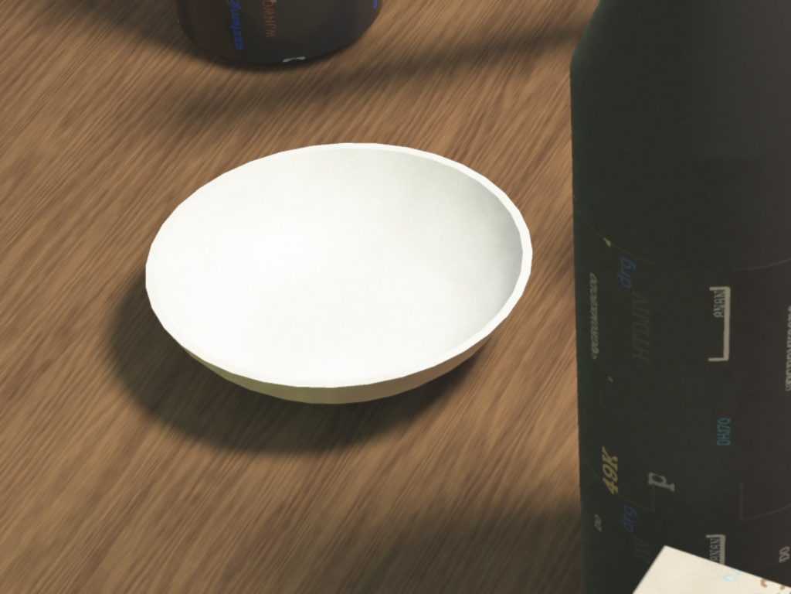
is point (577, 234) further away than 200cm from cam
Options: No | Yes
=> No
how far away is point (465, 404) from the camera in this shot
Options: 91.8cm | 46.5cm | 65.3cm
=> 91.8cm
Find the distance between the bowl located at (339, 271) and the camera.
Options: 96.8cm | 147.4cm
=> 96.8cm
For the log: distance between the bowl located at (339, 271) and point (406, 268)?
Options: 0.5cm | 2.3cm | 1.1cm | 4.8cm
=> 2.3cm
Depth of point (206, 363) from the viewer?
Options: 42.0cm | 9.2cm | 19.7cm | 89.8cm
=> 89.8cm
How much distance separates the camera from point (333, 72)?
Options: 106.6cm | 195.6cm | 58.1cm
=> 106.6cm
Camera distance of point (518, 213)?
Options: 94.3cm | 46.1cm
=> 94.3cm
